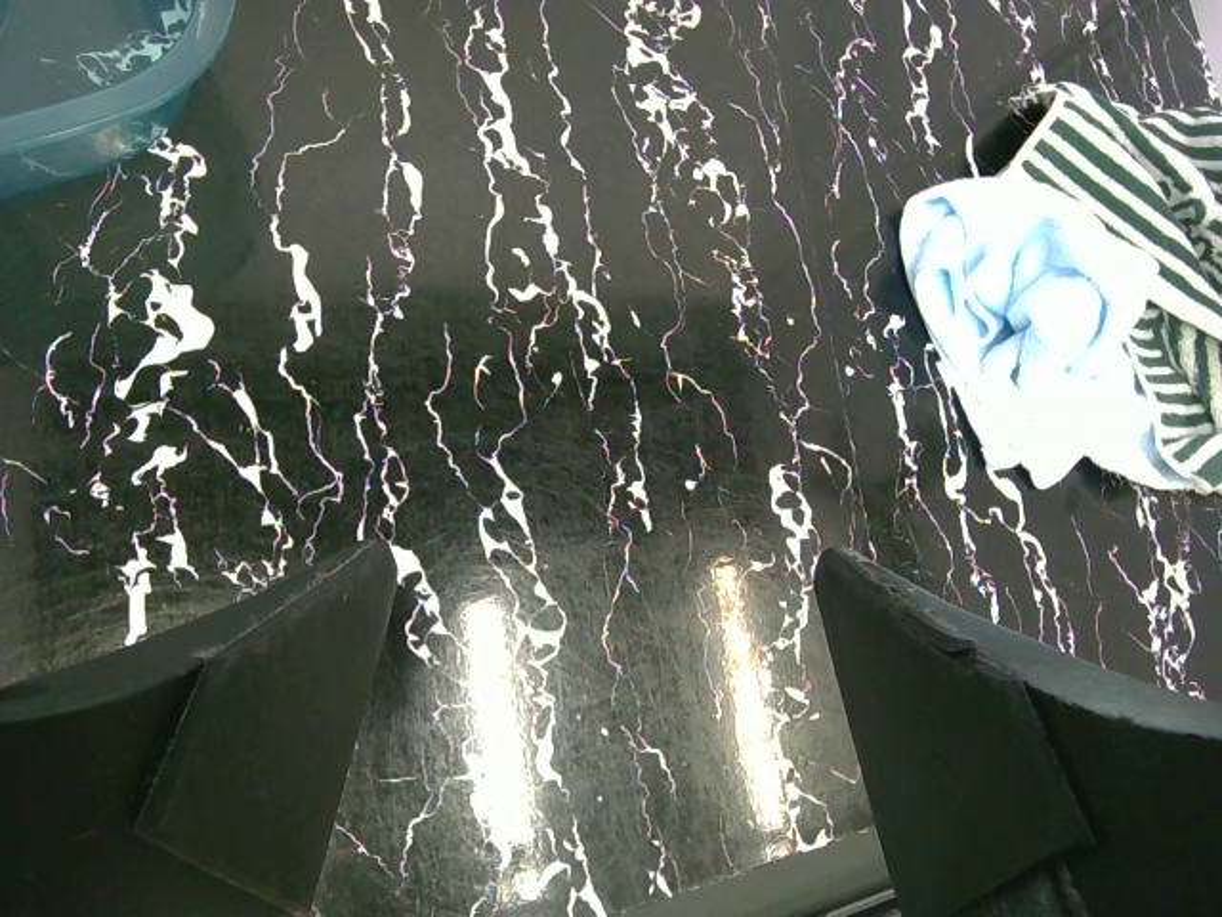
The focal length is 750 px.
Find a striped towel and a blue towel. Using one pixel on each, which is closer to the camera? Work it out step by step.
Striped towel: at (1142, 170), depth ≈ 52.5 cm
Blue towel: at (1028, 295), depth ≈ 45.2 cm
Compare the depths: 45.2 < 52.5
Closer: blue towel
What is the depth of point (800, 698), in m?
0.398
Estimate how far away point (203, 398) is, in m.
0.320
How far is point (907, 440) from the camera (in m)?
0.463
